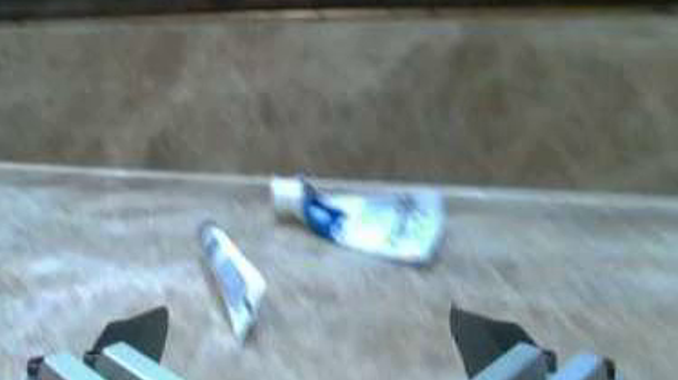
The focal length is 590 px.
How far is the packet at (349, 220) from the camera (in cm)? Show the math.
Physical span ≈ 12.5 cm
Edges: (277, 214), (442, 229)
Span in the image = √((442 - 277)² + (229 - 214)²) = 166 px
Distance from the camera = focal length · physical span / span in the image = 590 · 12.5 / 166 = 44.4 cm
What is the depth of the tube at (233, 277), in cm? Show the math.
Physical span ≈ 2.8 cm
Edges: (214, 286), (256, 267)
Span in the image = √((256 - 214)² + (286 - 267)²) = 46 px
Distance from the camera = focal length · physical span / span in the image = 590 · 2.8 / 46 = 35.9 cm
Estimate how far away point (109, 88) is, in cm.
57.2
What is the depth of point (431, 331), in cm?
33.9
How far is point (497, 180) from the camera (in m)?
0.486
